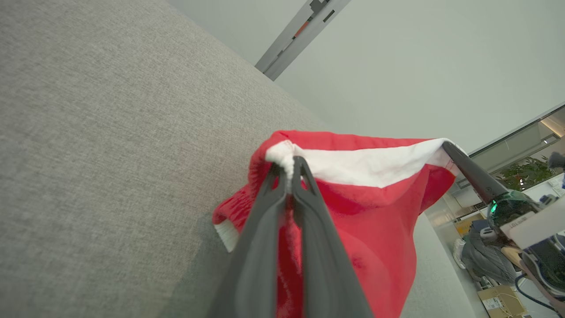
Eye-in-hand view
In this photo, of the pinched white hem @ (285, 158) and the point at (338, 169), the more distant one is the point at (338, 169).
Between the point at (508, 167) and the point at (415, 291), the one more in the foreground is the point at (415, 291).
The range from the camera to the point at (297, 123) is 306 mm.
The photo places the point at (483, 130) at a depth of 891 mm.
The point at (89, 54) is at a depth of 139 mm.
